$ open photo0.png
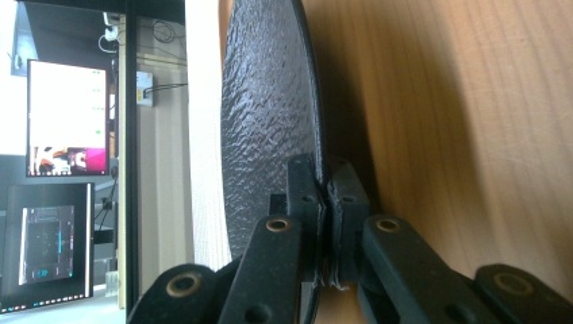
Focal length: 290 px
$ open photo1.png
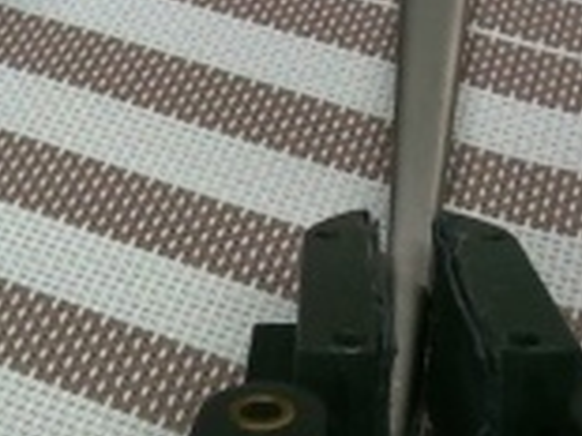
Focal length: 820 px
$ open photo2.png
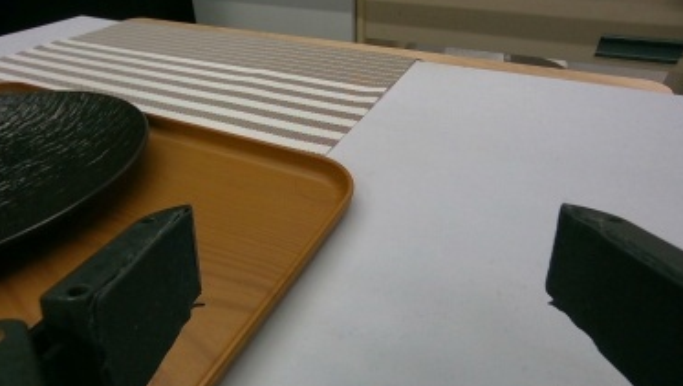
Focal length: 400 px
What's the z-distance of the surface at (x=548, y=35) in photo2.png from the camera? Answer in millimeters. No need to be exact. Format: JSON {"value_mm": 1249}
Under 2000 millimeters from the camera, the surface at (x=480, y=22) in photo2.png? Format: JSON {"value": true}
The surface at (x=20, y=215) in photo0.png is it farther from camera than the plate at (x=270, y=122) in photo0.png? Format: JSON {"value": true}
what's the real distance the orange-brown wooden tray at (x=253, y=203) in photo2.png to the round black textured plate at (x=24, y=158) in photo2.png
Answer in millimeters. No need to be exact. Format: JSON {"value_mm": 175}
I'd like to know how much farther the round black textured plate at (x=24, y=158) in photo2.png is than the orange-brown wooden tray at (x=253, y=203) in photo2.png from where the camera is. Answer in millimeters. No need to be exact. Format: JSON {"value_mm": 39}
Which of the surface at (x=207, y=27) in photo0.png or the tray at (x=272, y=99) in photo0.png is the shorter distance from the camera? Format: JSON {"value": "tray at (x=272, y=99) in photo0.png"}
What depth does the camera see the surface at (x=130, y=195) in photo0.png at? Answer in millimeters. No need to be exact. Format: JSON {"value_mm": 1073}
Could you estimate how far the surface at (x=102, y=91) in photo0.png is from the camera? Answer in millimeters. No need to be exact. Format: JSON {"value_mm": 1628}
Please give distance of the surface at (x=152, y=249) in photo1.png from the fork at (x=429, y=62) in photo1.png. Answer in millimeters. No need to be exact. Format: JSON {"value_mm": 52}
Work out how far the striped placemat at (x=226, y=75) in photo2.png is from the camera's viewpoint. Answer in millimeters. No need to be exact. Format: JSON {"value_mm": 404}
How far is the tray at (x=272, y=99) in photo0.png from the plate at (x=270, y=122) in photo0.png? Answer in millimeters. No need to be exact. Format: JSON {"value_mm": 14}
